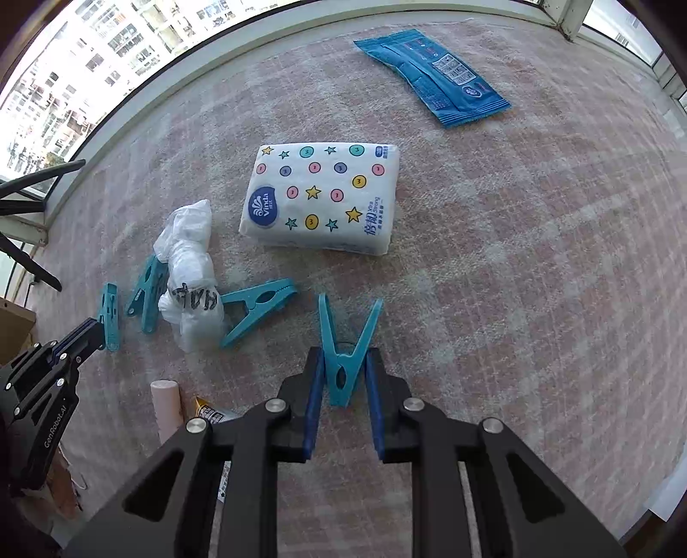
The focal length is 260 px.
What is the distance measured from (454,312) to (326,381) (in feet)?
0.232

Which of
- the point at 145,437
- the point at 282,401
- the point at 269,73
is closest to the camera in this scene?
the point at 282,401

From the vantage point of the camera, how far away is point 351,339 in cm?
13.0

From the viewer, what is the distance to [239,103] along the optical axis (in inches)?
6.35

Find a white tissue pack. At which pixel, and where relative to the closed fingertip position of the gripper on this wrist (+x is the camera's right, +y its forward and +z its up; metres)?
(322, 198), offset (-0.011, -0.014, 0.076)

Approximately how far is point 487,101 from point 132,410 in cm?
36.1

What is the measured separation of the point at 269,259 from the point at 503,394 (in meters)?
0.150

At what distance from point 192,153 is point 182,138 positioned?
0.029 metres

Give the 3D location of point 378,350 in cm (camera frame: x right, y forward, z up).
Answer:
(1.5, 11.6, -2.9)

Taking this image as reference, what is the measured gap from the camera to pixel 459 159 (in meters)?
0.133

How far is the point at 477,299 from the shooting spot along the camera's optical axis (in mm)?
124

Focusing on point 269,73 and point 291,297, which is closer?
point 291,297

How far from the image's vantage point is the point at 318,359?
0.355 ft

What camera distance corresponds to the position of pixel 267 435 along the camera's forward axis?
65mm

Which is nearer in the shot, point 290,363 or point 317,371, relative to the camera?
point 317,371

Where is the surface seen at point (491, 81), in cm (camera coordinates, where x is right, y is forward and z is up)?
(11.6, 13.6, 16.1)

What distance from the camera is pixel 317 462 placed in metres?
0.125

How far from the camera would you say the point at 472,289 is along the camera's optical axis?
4.92 inches

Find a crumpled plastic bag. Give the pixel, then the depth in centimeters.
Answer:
[188, 274], 12.2 centimeters

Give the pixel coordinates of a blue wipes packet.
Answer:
(434,77)
